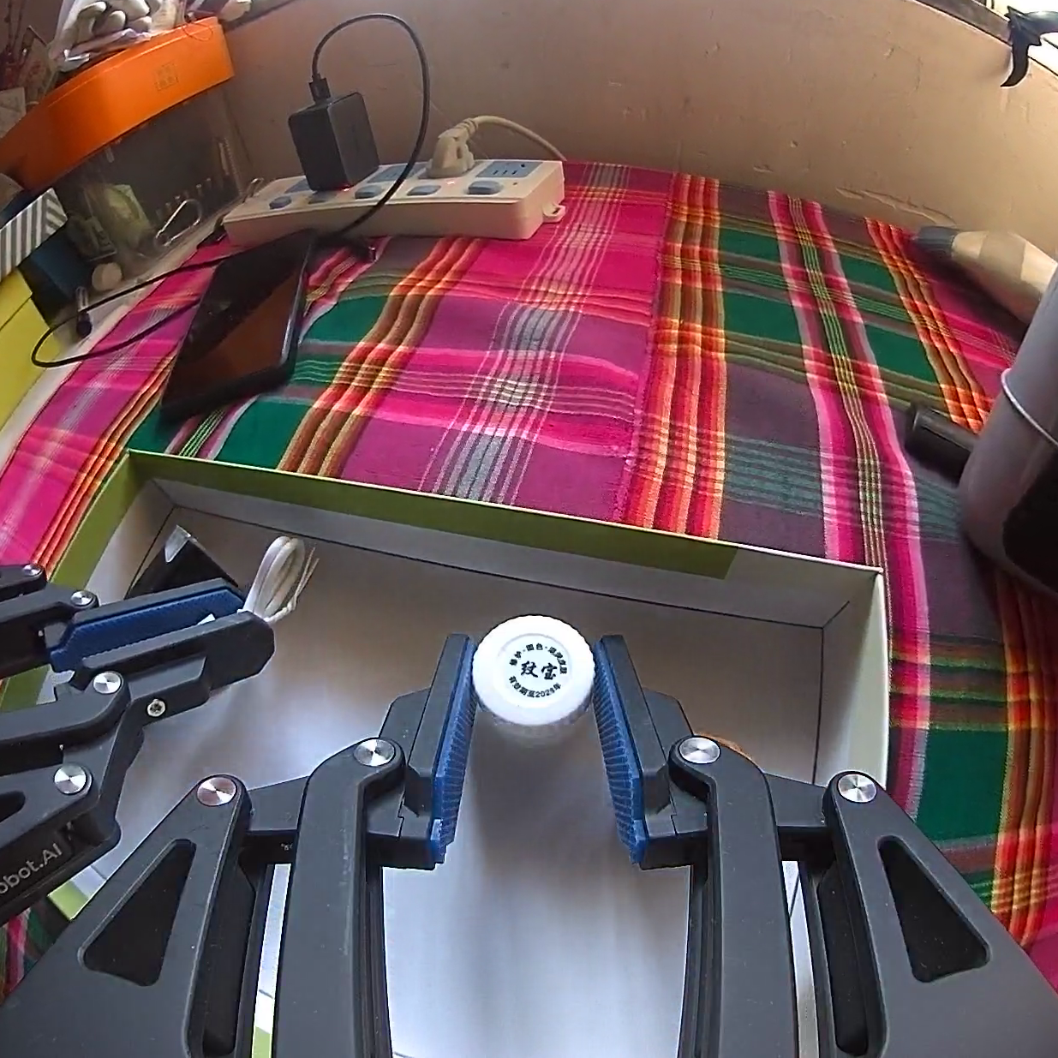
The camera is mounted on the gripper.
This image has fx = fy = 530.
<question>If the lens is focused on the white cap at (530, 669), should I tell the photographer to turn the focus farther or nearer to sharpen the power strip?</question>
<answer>farther</answer>
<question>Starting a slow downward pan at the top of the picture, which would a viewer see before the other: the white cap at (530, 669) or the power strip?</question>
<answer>the power strip</answer>
